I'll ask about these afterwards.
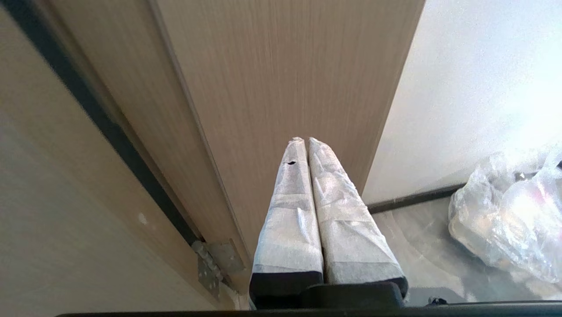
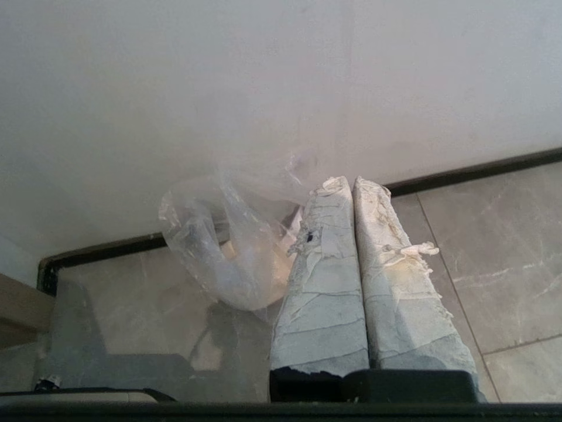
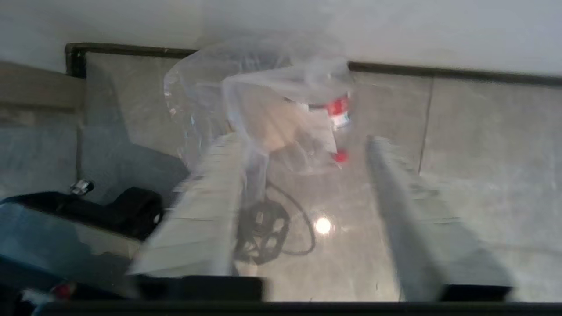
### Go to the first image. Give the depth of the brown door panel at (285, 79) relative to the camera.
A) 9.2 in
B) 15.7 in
A)

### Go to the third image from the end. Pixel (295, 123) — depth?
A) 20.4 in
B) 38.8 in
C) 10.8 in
C)

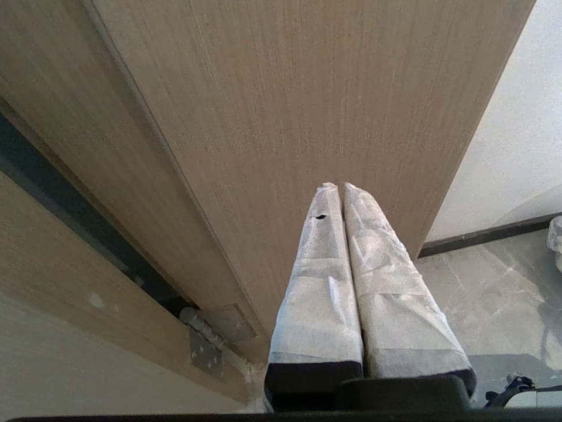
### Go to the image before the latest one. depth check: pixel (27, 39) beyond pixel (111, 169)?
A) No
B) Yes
A)

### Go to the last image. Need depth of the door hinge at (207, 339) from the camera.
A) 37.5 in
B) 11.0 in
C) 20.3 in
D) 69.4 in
C)

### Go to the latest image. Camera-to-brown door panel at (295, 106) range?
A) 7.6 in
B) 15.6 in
A)

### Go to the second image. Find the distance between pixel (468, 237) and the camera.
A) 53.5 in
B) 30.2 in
B)

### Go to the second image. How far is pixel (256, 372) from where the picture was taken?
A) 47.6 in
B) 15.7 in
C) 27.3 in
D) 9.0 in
C)

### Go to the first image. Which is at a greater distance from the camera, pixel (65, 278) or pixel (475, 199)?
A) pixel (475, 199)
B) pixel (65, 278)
A)

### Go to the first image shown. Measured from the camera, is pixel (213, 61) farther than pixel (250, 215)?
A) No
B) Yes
A)

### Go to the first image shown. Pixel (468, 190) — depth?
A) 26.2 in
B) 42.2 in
A)

